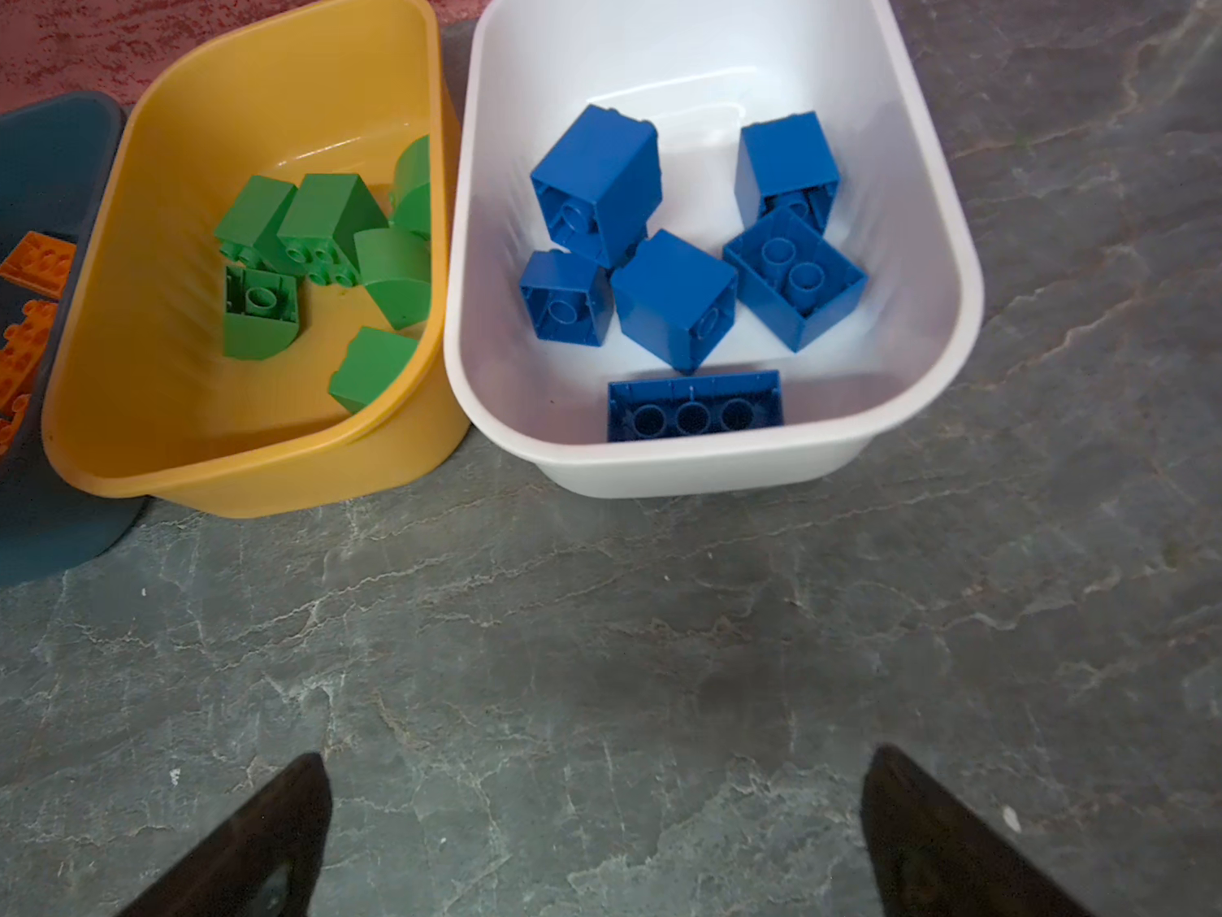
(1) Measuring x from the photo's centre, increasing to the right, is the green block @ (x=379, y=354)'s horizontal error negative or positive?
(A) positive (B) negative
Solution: B
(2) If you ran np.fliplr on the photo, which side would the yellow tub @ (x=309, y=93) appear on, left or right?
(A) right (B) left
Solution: A
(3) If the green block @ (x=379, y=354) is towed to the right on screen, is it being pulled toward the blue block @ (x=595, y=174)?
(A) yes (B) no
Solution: A
